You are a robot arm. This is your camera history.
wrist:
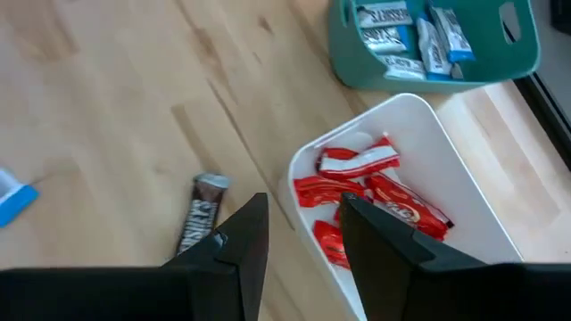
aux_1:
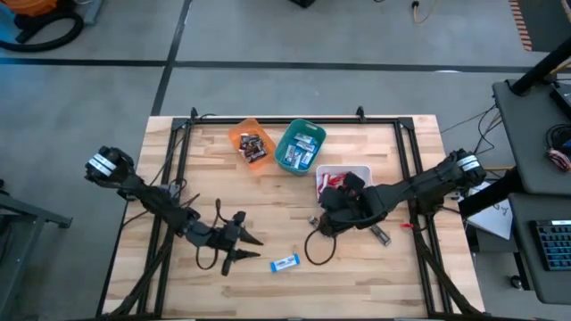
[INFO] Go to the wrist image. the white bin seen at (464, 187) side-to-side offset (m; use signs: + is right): 0.141
